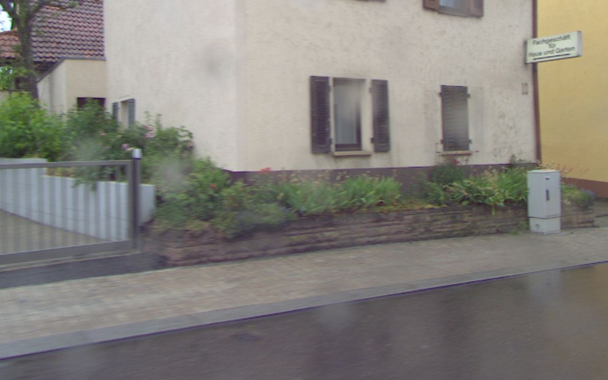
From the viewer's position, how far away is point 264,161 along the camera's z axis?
858 centimetres

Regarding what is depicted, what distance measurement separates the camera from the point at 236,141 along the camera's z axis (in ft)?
27.0

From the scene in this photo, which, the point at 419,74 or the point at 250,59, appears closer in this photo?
the point at 250,59

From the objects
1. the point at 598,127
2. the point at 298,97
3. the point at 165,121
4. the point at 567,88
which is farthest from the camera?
the point at 567,88

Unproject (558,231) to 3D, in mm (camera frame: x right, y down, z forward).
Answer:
(4620, 706, 10679)

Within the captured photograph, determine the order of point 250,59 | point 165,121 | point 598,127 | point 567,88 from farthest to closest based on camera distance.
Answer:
point 567,88
point 598,127
point 165,121
point 250,59

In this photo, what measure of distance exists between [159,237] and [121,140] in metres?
2.29

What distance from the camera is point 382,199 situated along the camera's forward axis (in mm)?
9143

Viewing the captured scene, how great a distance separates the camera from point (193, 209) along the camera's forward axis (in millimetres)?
7176

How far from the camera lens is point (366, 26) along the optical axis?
9.76 meters

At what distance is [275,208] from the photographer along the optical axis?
25.6 ft

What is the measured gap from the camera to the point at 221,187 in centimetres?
807

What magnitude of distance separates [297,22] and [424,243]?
4.01 metres

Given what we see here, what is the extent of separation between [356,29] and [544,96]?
11452 mm

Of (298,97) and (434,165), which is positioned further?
(434,165)

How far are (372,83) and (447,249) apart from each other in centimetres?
316

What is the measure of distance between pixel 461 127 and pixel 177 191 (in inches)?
257

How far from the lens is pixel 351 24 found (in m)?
9.55

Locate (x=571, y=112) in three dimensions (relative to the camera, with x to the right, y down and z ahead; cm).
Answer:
(830, -239, 1798)

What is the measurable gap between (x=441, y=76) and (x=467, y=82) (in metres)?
0.76

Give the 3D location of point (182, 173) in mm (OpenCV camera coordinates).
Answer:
(-1870, -240, 8020)

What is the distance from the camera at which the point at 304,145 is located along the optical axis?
29.5 feet

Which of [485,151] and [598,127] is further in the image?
[598,127]
